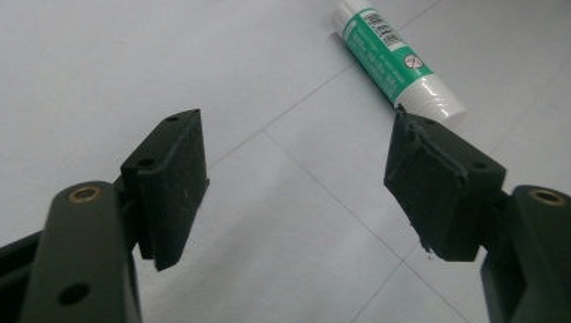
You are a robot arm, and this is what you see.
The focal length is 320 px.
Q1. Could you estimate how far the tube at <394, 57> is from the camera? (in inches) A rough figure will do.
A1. 7 inches.

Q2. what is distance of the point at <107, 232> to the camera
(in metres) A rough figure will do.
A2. 0.06 metres.

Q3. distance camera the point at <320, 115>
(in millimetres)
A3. 179 millimetres.

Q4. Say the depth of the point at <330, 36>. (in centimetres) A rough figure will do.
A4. 21 centimetres.

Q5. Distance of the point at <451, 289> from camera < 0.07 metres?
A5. No.

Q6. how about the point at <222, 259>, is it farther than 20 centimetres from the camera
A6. No.

